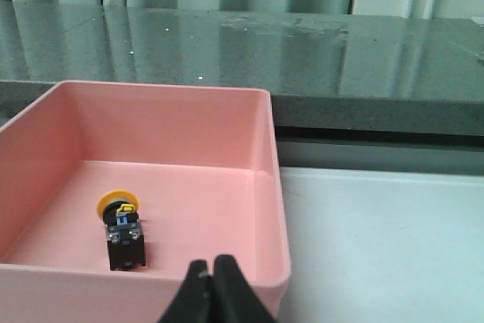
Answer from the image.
Operator: how far r the fingers from the pink bin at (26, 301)
Robot: Distance is 0.161 m.
